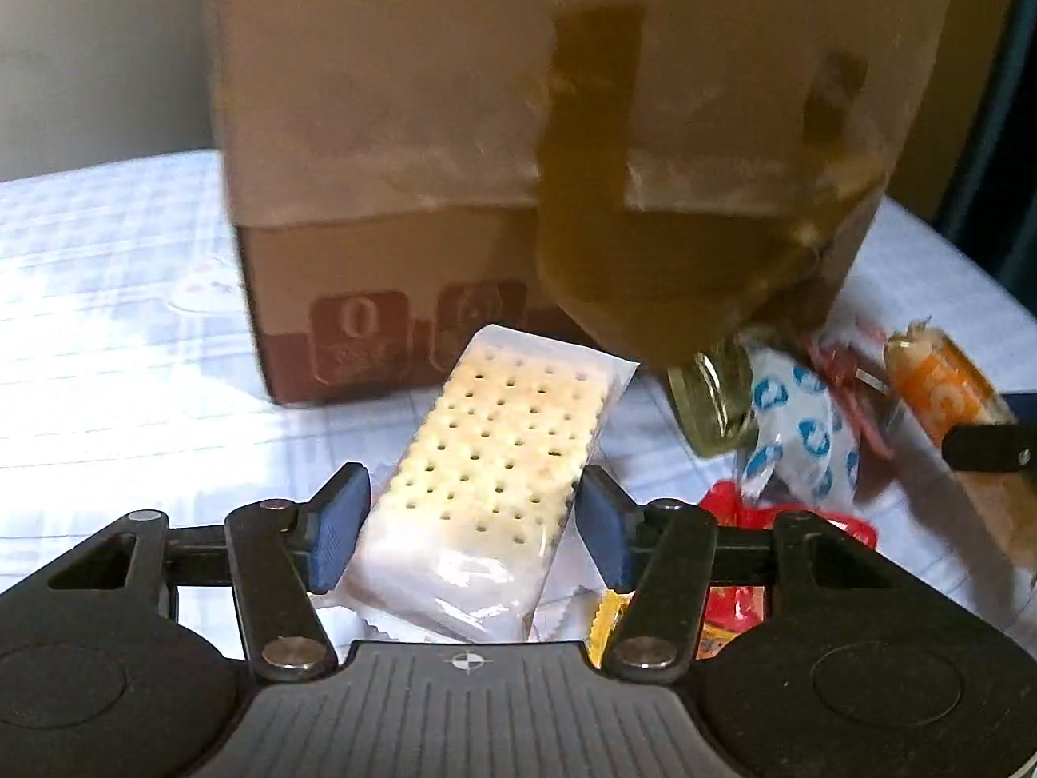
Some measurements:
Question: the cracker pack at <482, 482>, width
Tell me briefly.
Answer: About 1.7 inches across.

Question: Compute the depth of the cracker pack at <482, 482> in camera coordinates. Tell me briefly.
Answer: I'd estimate 5.5 inches.

